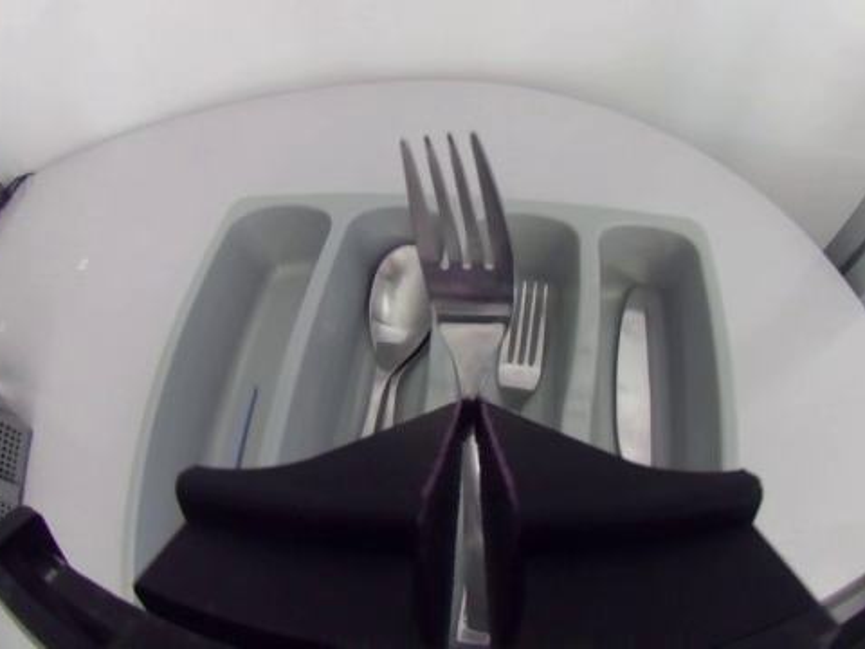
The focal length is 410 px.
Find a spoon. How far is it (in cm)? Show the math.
Position in the image: (397, 300)
Edge pixels: (372, 339), (421, 342)
Size in pixels = √((421 − 372)² + (342 − 339)²) = 49 px
Real size ≈ 2.7 cm
Depth = focal length × real size ÷ size in pixels = 410 × 2.7 ÷ 49 = 22.6 cm
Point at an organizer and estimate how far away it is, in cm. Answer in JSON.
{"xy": [265, 370], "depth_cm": 22.9}
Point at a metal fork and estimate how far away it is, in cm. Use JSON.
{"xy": [469, 278], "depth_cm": 10.9}
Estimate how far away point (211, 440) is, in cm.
20.0
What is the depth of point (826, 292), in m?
0.237
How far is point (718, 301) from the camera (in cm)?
17.5
